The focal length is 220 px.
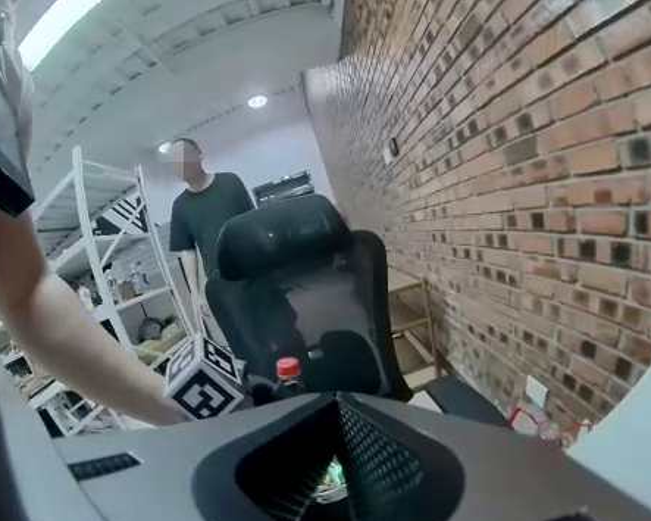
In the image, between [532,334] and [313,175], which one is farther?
[313,175]

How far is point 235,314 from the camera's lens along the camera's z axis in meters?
0.585

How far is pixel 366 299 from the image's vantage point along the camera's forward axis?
57.7 cm

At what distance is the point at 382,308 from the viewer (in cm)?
57.5

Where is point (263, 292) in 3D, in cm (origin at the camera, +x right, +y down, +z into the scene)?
(-16.7, 8.4, 58.4)

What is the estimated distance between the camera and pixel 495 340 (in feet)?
2.219

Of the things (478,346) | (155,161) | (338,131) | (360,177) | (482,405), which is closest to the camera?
(482,405)

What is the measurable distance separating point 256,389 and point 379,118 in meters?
1.465

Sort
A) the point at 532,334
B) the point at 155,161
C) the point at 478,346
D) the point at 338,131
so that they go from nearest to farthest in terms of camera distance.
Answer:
the point at 532,334 < the point at 478,346 < the point at 338,131 < the point at 155,161

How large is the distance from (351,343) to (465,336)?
703mm

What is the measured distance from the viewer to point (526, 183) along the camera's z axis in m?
0.420

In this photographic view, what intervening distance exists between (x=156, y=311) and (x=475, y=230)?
216.2 cm

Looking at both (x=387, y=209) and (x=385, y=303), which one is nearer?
(x=385, y=303)

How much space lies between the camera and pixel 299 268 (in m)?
0.581

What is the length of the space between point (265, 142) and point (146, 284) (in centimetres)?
400.0

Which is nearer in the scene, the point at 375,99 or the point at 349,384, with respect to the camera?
the point at 349,384

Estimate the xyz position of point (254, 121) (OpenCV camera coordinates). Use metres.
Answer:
(-1.504, -2.962, 4.257)

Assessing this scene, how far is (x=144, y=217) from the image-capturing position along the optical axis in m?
1.399

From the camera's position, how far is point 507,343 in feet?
1.994

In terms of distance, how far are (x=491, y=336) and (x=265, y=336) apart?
32.57 inches

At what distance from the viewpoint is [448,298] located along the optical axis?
3.347 ft

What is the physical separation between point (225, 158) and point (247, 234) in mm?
4775

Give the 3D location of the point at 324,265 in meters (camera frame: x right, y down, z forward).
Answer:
(-0.004, 0.013, 0.582)
